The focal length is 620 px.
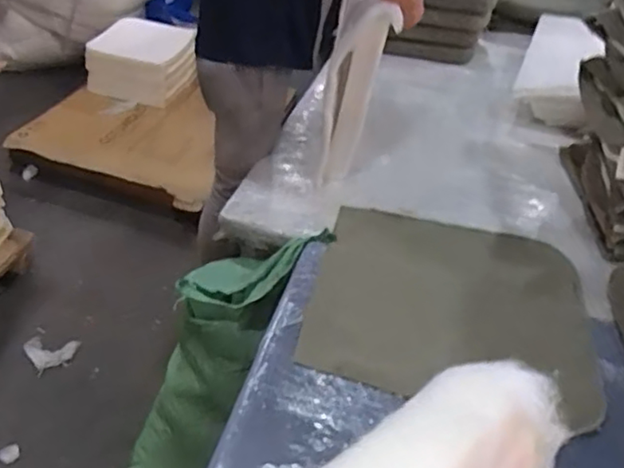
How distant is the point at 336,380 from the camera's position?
1.00 meters

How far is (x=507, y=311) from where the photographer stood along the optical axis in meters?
1.17

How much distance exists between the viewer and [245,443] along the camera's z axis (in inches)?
35.76

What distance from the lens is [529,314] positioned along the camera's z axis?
1.18m

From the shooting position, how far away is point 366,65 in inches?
54.29

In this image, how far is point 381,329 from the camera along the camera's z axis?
1.08m

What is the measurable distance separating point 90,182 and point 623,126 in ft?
6.01

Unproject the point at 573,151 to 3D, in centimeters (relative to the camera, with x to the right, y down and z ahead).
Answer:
(64.9, -21.3, 169.5)

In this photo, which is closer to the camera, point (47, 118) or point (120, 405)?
point (120, 405)

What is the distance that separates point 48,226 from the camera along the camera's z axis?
2195 millimetres

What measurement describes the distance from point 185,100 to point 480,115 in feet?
4.70

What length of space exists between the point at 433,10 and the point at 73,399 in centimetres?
165.2

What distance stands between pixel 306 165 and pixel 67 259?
3.412ft

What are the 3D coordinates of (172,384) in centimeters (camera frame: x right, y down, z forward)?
(-33.0, 35.0, 144.6)

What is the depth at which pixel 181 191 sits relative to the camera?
2.32 meters

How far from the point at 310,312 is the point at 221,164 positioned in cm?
59.4

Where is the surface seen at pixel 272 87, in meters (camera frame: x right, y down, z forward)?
(-0.094, -0.334, 1.404)

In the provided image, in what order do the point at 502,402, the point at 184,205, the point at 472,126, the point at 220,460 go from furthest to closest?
the point at 184,205 > the point at 472,126 > the point at 220,460 > the point at 502,402

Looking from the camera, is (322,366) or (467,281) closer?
(322,366)

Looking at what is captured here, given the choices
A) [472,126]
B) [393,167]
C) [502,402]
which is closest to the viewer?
[502,402]

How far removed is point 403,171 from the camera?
5.139ft

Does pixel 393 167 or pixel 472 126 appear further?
pixel 472 126

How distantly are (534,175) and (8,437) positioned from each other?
1.48 metres
